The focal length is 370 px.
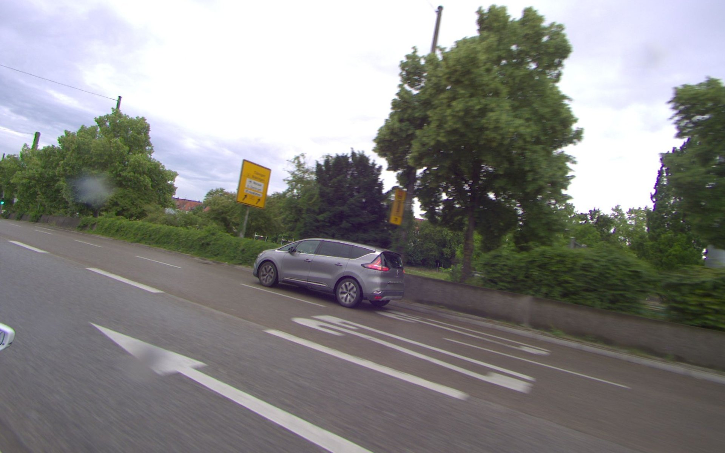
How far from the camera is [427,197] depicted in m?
17.1

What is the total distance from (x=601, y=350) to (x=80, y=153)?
3371cm

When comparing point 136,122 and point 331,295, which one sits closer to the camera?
point 331,295

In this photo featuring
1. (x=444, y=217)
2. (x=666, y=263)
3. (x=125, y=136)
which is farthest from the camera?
(x=666, y=263)

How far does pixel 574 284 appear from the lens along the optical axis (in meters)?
10.5

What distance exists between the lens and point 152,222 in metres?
23.8

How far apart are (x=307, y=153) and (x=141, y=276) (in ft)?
33.6

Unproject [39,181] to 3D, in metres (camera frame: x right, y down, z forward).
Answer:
(-30.33, -5.01, 34.84)

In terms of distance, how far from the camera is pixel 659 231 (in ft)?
120

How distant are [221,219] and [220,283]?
10858 millimetres

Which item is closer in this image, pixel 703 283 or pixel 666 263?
pixel 703 283

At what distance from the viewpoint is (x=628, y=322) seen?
30.2ft

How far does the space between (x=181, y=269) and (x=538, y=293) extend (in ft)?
35.8

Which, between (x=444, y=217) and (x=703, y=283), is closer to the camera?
(x=703, y=283)

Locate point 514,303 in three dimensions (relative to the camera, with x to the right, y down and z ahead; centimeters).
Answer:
(424, 181, 1049)

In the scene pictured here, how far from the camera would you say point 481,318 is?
1076cm

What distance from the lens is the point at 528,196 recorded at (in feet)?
43.4

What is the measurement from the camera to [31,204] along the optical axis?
42685 mm

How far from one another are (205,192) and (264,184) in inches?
109

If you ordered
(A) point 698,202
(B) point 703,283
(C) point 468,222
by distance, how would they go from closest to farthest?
(B) point 703,283
(A) point 698,202
(C) point 468,222

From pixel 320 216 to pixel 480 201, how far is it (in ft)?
21.3

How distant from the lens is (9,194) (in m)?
55.8

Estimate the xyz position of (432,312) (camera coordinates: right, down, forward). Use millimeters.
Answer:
(1995, 2142, 10927)
